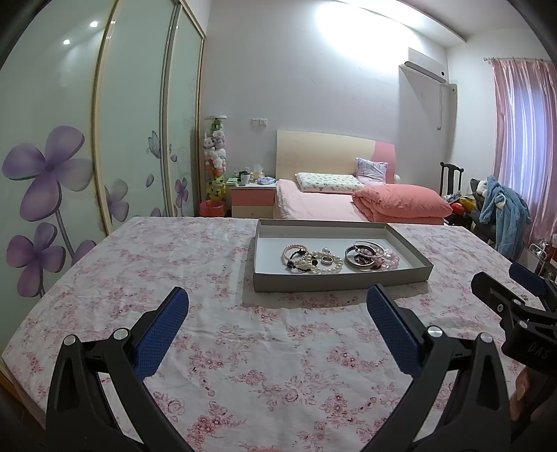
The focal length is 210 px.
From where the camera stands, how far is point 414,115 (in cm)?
220.6

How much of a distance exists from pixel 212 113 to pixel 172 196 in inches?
45.02

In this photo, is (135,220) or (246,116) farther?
(246,116)

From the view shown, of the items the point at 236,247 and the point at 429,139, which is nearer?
the point at 236,247

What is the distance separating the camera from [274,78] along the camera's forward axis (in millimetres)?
2001

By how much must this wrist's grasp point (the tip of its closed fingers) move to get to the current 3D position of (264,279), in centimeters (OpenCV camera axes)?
(-2.0, 4.2, 17.2)

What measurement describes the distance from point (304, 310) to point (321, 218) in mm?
1207

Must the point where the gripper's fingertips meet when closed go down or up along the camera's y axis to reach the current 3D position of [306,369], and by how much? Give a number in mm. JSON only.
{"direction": "down", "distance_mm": 121}

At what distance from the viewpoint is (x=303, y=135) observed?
2.225 meters

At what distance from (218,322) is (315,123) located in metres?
2.419

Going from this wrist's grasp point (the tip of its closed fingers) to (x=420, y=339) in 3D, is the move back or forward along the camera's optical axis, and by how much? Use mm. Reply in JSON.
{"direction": "back", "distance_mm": 72}

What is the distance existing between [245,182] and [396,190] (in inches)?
57.11

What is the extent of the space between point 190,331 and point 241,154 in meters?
2.303

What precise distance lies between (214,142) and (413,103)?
103.29 inches

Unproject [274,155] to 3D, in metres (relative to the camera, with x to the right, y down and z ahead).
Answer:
(-0.035, -0.792, 2.345)

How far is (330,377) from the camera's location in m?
0.183

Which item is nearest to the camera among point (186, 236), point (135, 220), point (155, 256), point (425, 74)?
point (155, 256)

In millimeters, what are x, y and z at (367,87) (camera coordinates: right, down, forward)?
(1104, -1700, 2072)

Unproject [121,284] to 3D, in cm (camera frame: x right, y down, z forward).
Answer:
(-26.7, 10.0, 28.5)

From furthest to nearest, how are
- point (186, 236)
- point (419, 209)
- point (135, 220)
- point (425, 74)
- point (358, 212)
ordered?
point (425, 74), point (358, 212), point (419, 209), point (135, 220), point (186, 236)

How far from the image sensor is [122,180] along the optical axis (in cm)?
93.3

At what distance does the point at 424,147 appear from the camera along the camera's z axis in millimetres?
2378

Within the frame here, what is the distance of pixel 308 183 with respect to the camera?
79.19 inches

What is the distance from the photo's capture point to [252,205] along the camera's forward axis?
85.97 inches

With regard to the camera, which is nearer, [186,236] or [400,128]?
[186,236]

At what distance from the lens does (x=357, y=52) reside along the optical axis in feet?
6.151

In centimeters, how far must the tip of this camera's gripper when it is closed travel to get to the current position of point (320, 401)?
14.6
